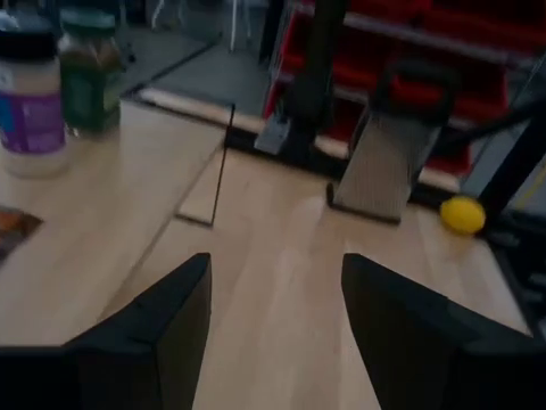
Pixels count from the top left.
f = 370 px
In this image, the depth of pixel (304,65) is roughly 62.7 cm.
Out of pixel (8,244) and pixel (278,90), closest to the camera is pixel (8,244).
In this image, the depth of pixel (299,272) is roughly 49.1 cm.
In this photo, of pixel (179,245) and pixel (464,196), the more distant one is pixel (464,196).
